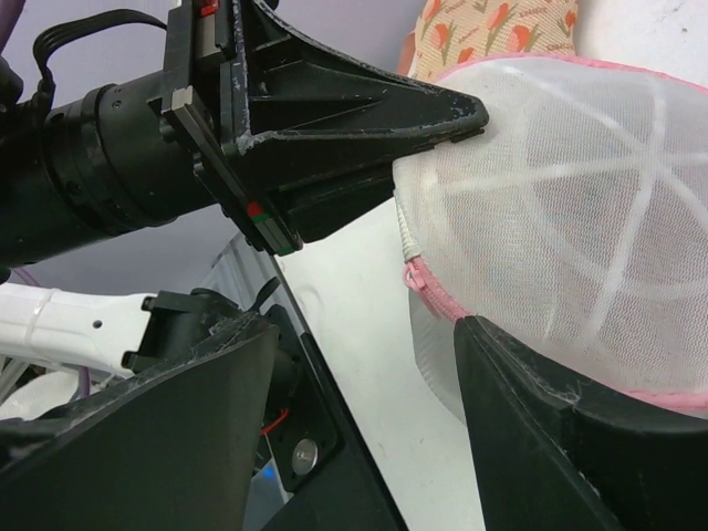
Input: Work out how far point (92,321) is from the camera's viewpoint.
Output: 382 mm
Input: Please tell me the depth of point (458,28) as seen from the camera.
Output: 464 mm
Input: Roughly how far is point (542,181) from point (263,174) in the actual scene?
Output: 92 mm
